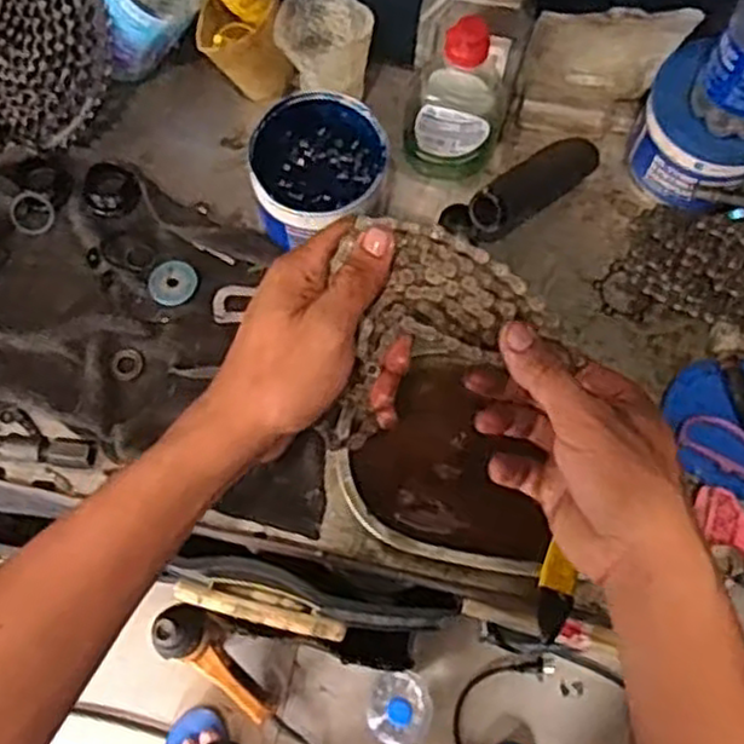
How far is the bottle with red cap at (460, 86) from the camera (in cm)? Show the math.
Endpoints: (484, 17), (430, 175)
Actual span ~ 12.6 cm
Span in the image = sqrt((484 - 430)**2 + (175 - 17)**2) = 167 px
Focal length ~ 850 px
Depth = focal length * actual span / span in the image = 850 * 12.6 / 167 = 64.1 cm
